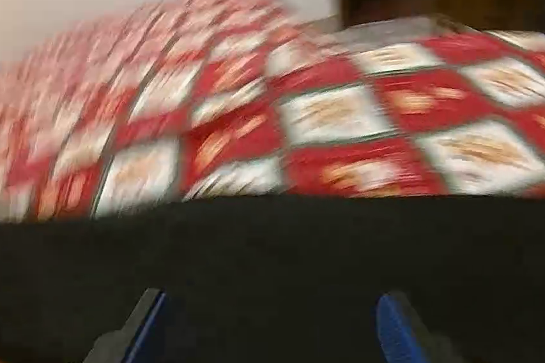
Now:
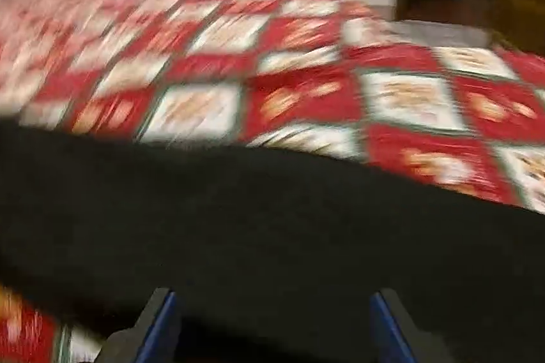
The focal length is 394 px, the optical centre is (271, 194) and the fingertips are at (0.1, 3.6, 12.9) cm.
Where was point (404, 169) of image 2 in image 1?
[323, 187]
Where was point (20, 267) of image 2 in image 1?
[8, 343]
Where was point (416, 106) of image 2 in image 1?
[339, 119]
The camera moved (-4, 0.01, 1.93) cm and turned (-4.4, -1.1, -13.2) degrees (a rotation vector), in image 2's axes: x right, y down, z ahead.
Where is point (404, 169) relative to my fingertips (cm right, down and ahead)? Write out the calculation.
Same point in image 1: (323, 187)
Lens distortion: too large to triangulate
Depth by eye ≈ 24.0 cm
Right of the camera ≈ 8.4 cm
Down from the camera ≈ -1.6 cm
Offset = (right, down, depth) - fingertips = (8.4, -1.6, 24.0) - (0.1, 3.6, 12.9) = (8.3, -5.2, 11.1) cm
Between the fingers? no
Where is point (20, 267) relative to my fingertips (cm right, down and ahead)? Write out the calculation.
Same point in image 1: (8, 343)
Lens distortion: too large to triangulate
Depth by eye ≈ 20.0 cm
Right of the camera ≈ -15.2 cm
Down from the camera ≈ 4.4 cm
Offset = (right, down, depth) - fingertips = (-15.2, 4.4, 20.0) - (0.1, 3.6, 12.9) = (-15.3, 0.8, 7.1) cm
Between the fingers? no
